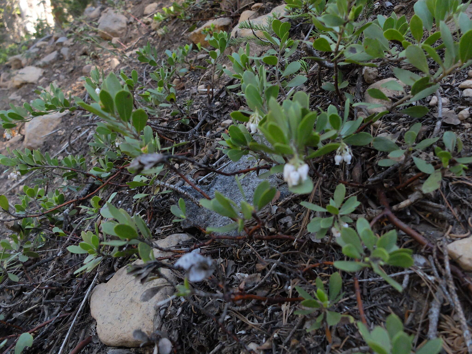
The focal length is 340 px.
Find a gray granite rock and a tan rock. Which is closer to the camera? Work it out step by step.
Gray granite rock: pixel (229, 193), depth ≈ 43.3 cm
Tan rock: pixel (128, 302), depth ≈ 38.1 cm
Compare the depths: 38.1 < 43.3
Answer: tan rock
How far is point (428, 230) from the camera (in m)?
0.301
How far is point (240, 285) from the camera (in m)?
0.344
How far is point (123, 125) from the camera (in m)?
0.317
